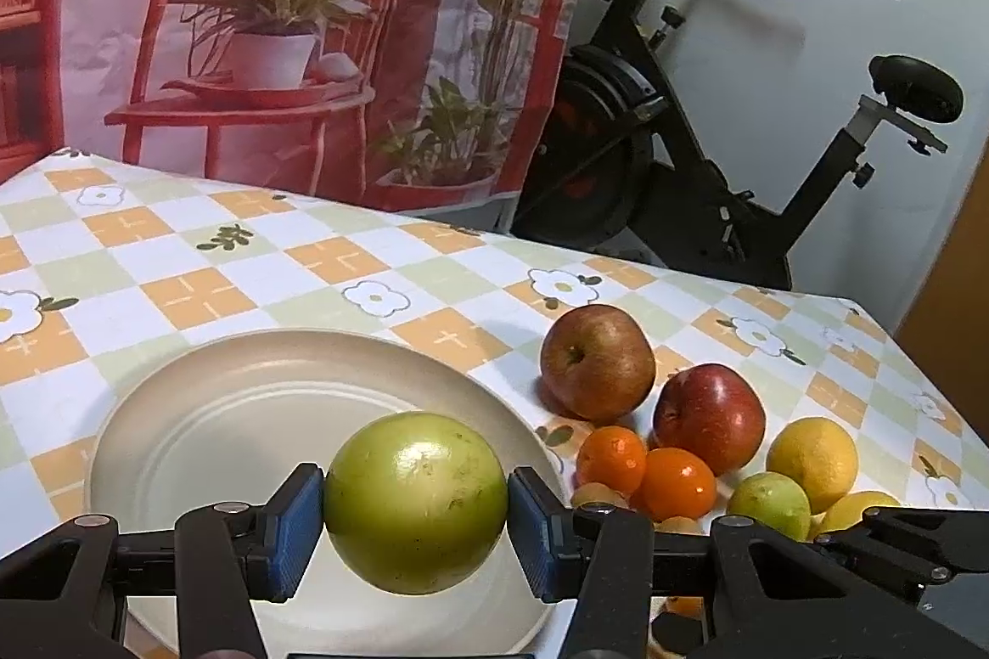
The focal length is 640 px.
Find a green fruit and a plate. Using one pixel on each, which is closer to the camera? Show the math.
Green fruit: pixel (415, 504), depth ~ 13.4 cm
Plate: pixel (188, 435), depth ~ 26.7 cm
Depths: 13.4 < 26.7
Closer to the camera: green fruit
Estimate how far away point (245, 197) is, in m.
0.505
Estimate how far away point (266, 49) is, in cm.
82.5
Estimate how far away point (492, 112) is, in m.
1.231
